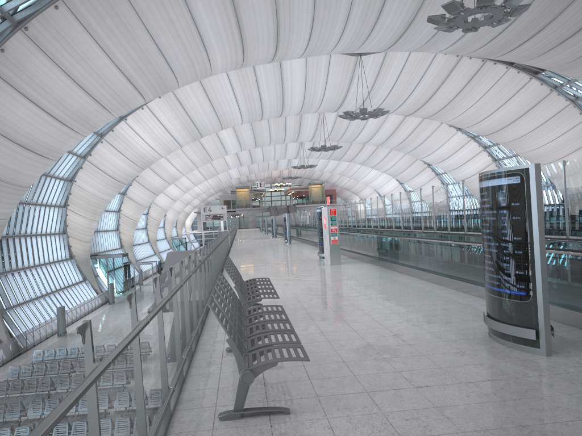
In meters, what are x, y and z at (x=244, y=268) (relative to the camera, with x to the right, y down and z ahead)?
(-1.50, 1.63, 16.30)

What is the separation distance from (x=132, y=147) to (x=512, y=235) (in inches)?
1609

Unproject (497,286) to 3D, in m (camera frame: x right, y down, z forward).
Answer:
(2.21, 0.73, 5.40)

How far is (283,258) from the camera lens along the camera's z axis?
64.8 feet

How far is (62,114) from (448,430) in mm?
26360

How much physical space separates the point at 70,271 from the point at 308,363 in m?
41.6

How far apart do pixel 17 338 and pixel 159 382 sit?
2773 cm

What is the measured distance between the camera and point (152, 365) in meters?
3.84

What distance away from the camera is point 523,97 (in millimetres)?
43986

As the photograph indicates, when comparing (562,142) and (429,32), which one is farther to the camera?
(562,142)

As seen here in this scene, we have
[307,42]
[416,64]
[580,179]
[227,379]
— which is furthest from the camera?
[416,64]

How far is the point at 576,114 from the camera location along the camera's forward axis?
145ft

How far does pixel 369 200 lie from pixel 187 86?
924 inches

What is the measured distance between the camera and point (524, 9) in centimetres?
2010

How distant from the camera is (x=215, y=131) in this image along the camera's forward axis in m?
48.0

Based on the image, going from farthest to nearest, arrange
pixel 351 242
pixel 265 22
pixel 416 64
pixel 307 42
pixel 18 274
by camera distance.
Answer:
pixel 416 64, pixel 18 274, pixel 307 42, pixel 265 22, pixel 351 242

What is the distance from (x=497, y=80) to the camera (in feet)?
141

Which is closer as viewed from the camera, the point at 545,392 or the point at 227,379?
the point at 545,392

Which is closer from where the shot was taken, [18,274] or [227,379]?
[227,379]

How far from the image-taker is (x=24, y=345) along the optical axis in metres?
28.3

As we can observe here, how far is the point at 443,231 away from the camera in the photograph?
13.8 metres

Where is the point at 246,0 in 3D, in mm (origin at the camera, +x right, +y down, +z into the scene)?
(-2126, -10385, 24014)

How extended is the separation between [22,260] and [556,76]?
42916mm
